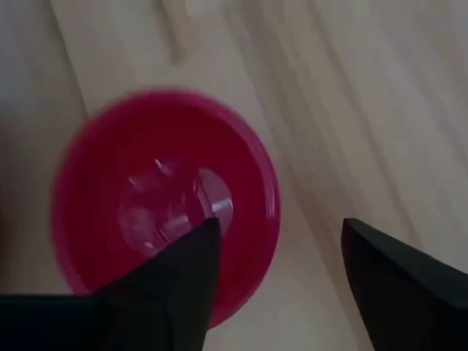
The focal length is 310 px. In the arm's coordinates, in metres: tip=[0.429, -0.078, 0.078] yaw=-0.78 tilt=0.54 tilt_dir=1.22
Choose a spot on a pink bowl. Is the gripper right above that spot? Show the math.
Pink bowl: at (165, 199)
Where the gripper would land: (298, 224)
Gap right in the image ≈ -0.078 m
Gap up in the image ≈ 0.015 m
Image right, in the arm's axes = (cos(yaw), sin(yaw)) = (cos(-0.78), sin(-0.78)) = (0.711, -0.703)
Image up, in the arm's axes = (-sin(yaw), cos(yaw)) = (0.703, 0.711)
Move = gap right × image right + gap up × image up = -0.078 × (0.711, -0.703) + 0.015 × (0.703, 0.711) = (-0.045, 0.065) m
Target = tip + move = (0.429, -0.078) + (-0.045, 0.065) = (0.384, -0.013) m
Distance to move = √((-0.045)² + 0.065²) = 0.079 m
Lined up (within 0.02 m)? 0.079 ≥ 0.02, so no
